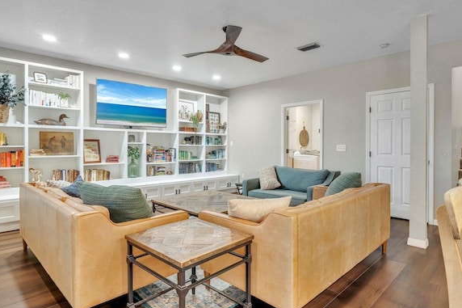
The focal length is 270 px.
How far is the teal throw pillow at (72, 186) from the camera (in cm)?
269.3
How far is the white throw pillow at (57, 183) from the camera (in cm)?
301.8
